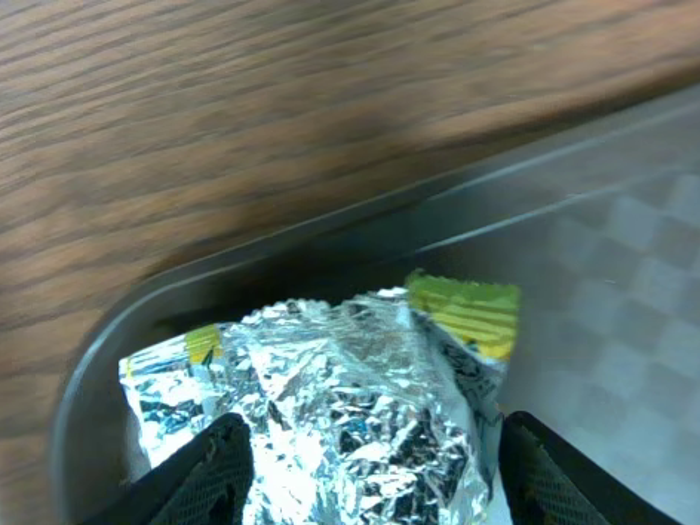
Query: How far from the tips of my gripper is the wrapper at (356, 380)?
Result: 14 millimetres.
